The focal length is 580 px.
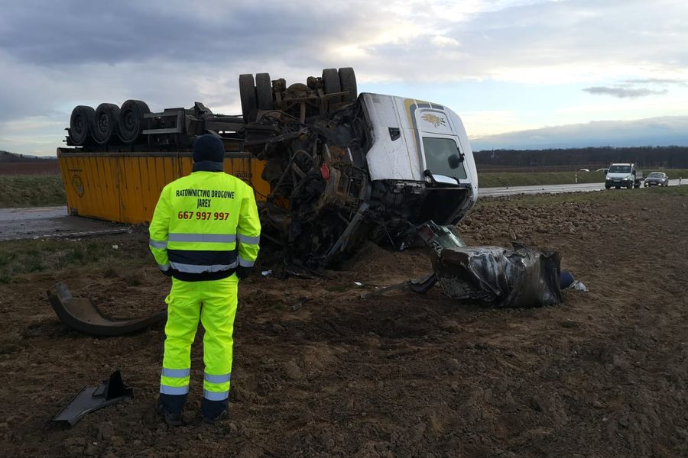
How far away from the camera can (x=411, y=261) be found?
792 cm

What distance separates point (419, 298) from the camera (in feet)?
20.5

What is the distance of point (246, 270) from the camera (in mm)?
3555

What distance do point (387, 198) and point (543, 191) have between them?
22.1m

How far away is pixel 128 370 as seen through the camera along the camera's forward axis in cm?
429

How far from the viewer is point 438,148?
8.08 metres

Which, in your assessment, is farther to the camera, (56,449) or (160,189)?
(160,189)

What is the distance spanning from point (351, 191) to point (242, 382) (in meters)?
3.75

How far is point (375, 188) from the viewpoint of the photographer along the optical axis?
743 centimetres

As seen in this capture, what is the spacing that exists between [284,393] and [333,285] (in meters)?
3.24

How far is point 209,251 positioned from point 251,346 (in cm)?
167

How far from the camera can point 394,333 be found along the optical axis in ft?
17.5

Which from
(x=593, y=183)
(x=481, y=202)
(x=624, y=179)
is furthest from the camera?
(x=593, y=183)

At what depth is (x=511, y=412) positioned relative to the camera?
3.54 meters

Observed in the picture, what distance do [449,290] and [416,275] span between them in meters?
1.73

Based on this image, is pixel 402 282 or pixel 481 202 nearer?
pixel 402 282

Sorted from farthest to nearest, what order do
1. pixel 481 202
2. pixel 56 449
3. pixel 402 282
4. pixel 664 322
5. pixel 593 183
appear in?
pixel 593 183
pixel 481 202
pixel 402 282
pixel 664 322
pixel 56 449

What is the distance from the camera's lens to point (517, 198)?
21578 mm

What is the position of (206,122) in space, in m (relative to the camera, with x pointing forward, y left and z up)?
(11.04, 2.60, 2.02)

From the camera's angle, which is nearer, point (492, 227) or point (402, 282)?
point (402, 282)

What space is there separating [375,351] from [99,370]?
6.97 ft

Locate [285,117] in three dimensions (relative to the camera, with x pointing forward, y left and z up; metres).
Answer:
(8.71, 0.87, 1.66)

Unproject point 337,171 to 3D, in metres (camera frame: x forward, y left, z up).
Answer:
(7.22, 0.08, 0.71)
